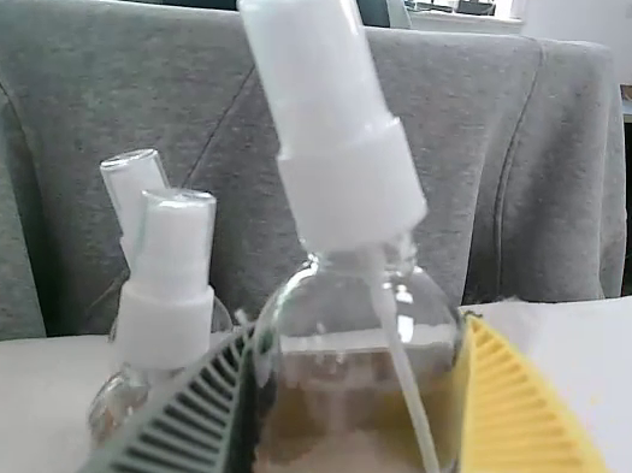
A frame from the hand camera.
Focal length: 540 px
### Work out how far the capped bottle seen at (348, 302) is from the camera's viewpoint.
0.099 metres

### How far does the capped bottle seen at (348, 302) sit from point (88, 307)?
0.327 metres

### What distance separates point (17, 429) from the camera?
0.270 metres

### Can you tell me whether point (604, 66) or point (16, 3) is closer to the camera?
point (16, 3)

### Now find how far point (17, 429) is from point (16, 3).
0.233 metres

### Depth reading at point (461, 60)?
0.351 metres

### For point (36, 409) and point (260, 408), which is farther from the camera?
point (36, 409)

